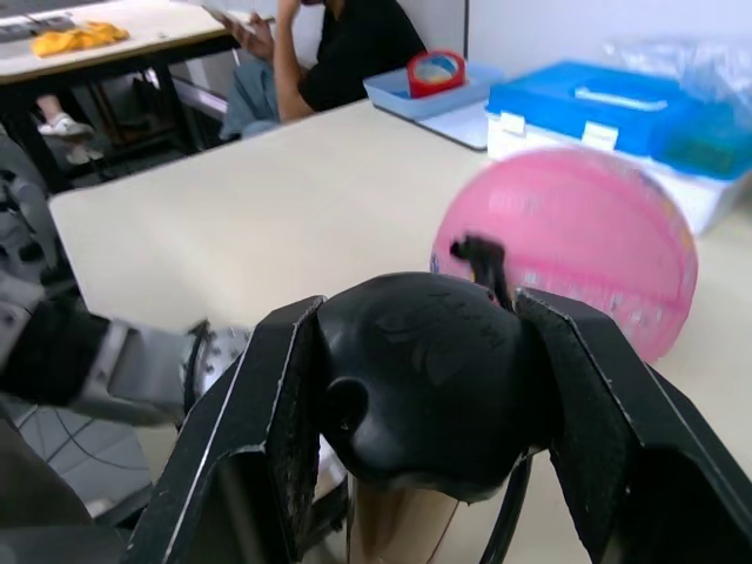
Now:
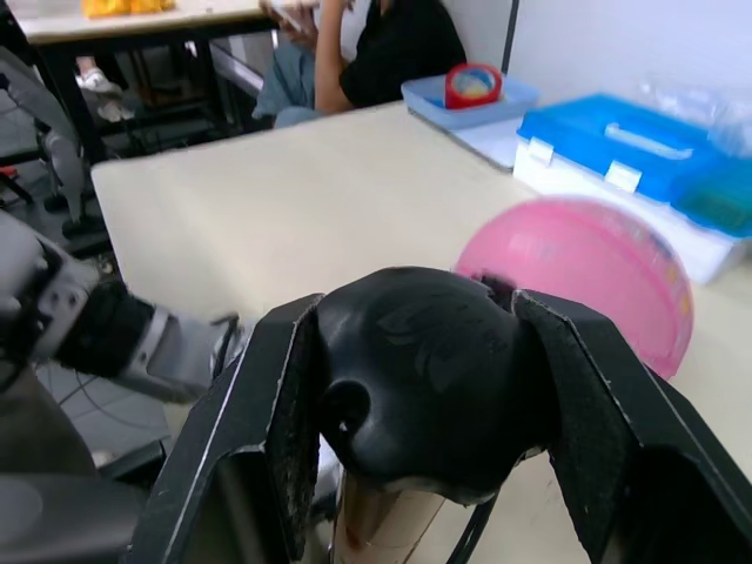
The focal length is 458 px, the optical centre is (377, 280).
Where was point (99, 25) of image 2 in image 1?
[50, 62]
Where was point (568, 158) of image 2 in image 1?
[541, 127]
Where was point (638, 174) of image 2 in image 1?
[615, 131]
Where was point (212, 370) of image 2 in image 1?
[182, 383]
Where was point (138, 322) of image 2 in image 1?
[91, 338]
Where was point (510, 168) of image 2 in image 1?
[483, 147]
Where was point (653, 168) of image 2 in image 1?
[630, 123]
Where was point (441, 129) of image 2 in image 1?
[408, 120]
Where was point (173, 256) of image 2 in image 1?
[140, 276]
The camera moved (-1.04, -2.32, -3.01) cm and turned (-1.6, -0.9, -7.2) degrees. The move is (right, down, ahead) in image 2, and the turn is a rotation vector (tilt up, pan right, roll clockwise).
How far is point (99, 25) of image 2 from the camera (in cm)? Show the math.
Match in image 1: (50, 62)
Lens distortion: too large to triangulate
Estimated depth ≈ 118.0 cm
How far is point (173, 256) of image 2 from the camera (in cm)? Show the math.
Match in image 1: (140, 276)
Lens distortion: small
With the camera's turn undone = (140, 276) rotated by (1.6, 0.9, 7.2) degrees = (152, 234)
Parallax in y = 234 - 256 = -22 px
Pixels from centre = 234 - 280 = -46 px
Depth = (focal length · move down - pixels from centre · move ahead) / parallax = (458 · (-2.32) - (-46) · (-3.01)) / (-22) = (-1062.56 - 138.46) / (-22) = -1201.02 / (-22) = 54.6 cm
